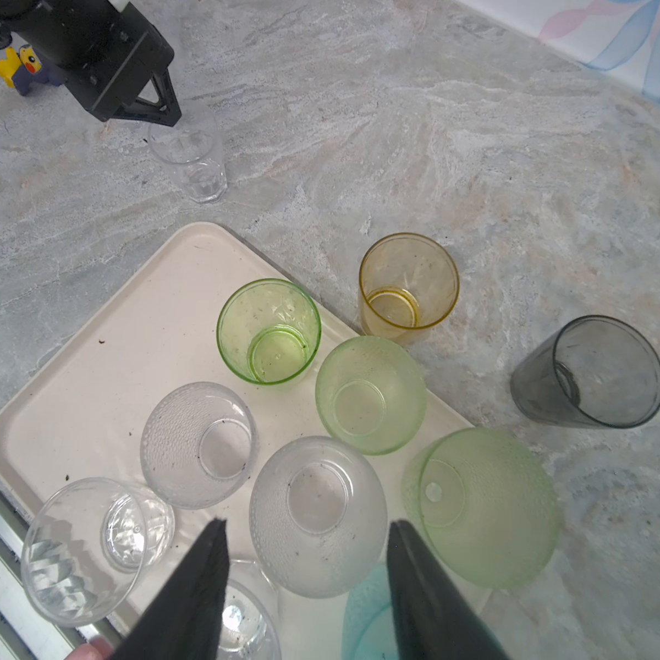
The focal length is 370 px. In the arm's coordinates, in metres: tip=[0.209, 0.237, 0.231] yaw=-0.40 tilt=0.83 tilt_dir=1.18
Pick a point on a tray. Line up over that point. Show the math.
Tray: at (106, 366)
Where the gripper would land: (307, 507)
Gap right in the image ≈ -0.180 m
Gap up in the image ≈ 0.104 m
Image right, in the arm's axes = (cos(yaw), sin(yaw)) = (cos(-0.40), sin(-0.40)) = (0.921, -0.389)
Image up, in the arm's axes = (-sin(yaw), cos(yaw)) = (0.389, 0.921)
Move = gap right × image right + gap up × image up = -0.180 × (0.921, -0.389) + 0.104 × (0.389, 0.921) = (-0.125, 0.166) m
Target = tip + move = (0.209, 0.237) + (-0.125, 0.166) = (0.084, 0.403) m
Length of the move = √((-0.125)² + 0.166²) = 0.208 m
Already lined up (within 0.02 m)? 0.208 ≥ 0.02, so no
